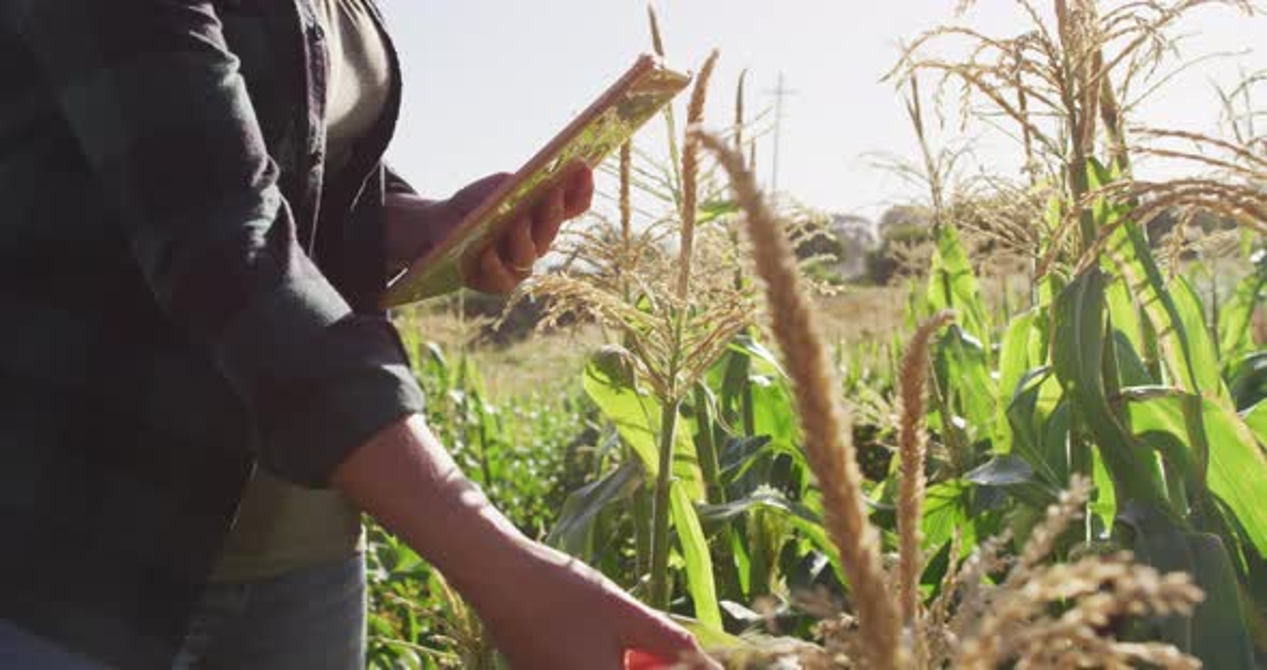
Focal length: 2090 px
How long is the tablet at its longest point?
approximately 23 cm
